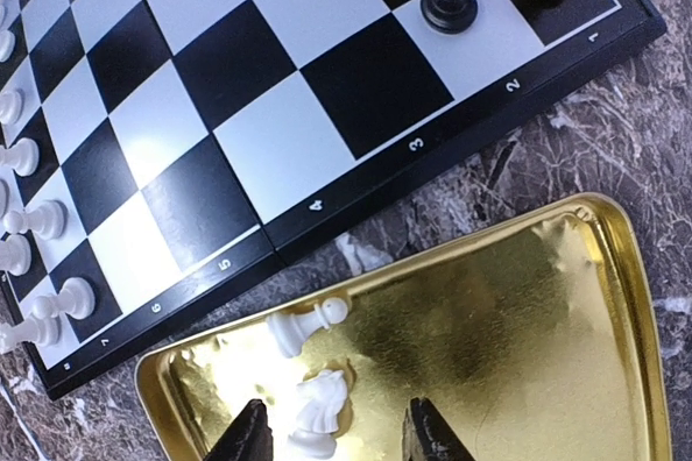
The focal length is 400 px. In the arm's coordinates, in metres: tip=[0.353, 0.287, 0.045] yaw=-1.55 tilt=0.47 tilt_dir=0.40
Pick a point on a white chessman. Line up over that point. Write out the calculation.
White chessman: at (291, 330)
Spot straight below the gripper: (355, 373)
Error right in the image ≈ -0.018 m
Error up in the image ≈ 0.018 m
Image right, in the arm's axes = (cos(yaw), sin(yaw)) = (cos(-1.55), sin(-1.55)) = (0.021, -1.000)
Image up, in the arm's axes = (-sin(yaw), cos(yaw)) = (1.000, 0.021)
Move = error right × image right + error up × image up = -0.018 × (0.021, -1.000) + 0.018 × (1.000, 0.021) = (0.018, 0.018) m
New position = tip + move = (0.353, 0.287) + (0.018, 0.018) = (0.371, 0.305) m
Length of the move = √(0.018² + 0.018²) = 0.025 m
Lined up already (within 0.02 m)? 0.025 ≥ 0.02, so no
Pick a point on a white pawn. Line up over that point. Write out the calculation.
White pawn: at (76, 300)
Spot straight below the gripper: (355, 373)
Error right in the image ≈ -0.098 m
Error up in the image ≈ 0.022 m
Image right, in the arm's axes = (cos(yaw), sin(yaw)) = (cos(-1.55), sin(-1.55)) = (0.021, -1.000)
Image up, in the arm's axes = (-sin(yaw), cos(yaw)) = (1.000, 0.021)
Move = error right × image right + error up × image up = -0.098 × (0.021, -1.000) + 0.022 × (1.000, 0.021) = (0.020, 0.098) m
New position = tip + move = (0.353, 0.287) + (0.020, 0.098) = (0.373, 0.385) m
Length of the move = √(0.020² + 0.098²) = 0.100 m
Lined up already (within 0.02 m)? 0.100 ≥ 0.02, so no
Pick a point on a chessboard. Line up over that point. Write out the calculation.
Chessboard: at (234, 94)
Spot straight below the gripper: (355, 373)
Error right in the image ≈ -0.033 m
Error up in the image ≈ 0.088 m
Image right, in the arm's axes = (cos(yaw), sin(yaw)) = (cos(-1.55), sin(-1.55)) = (0.021, -1.000)
Image up, in the arm's axes = (-sin(yaw), cos(yaw)) = (1.000, 0.021)
Move = error right × image right + error up × image up = -0.033 × (0.021, -1.000) + 0.088 × (1.000, 0.021) = (0.087, 0.035) m
New position = tip + move = (0.353, 0.287) + (0.087, 0.035) = (0.440, 0.322) m
Length of the move = √(0.087² + 0.035²) = 0.094 m
Lined up already (within 0.02 m)? 0.094 ≥ 0.02, so no
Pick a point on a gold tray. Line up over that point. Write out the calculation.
Gold tray: at (519, 324)
Spot straight below the gripper: (355, 373)
Error right in the image ≈ 0.051 m
Error up in the image ≈ 0.018 m
Image right, in the arm's axes = (cos(yaw), sin(yaw)) = (cos(-1.55), sin(-1.55)) = (0.021, -1.000)
Image up, in the arm's axes = (-sin(yaw), cos(yaw)) = (1.000, 0.021)
Move = error right × image right + error up × image up = 0.051 × (0.021, -1.000) + 0.018 × (1.000, 0.021) = (0.019, -0.051) m
New position = tip + move = (0.353, 0.287) + (0.019, -0.051) = (0.372, 0.236) m
Length of the move = √(0.019² + (-0.051)²) = 0.054 m
Lined up already (within 0.02 m)? 0.054 ≥ 0.02, so no
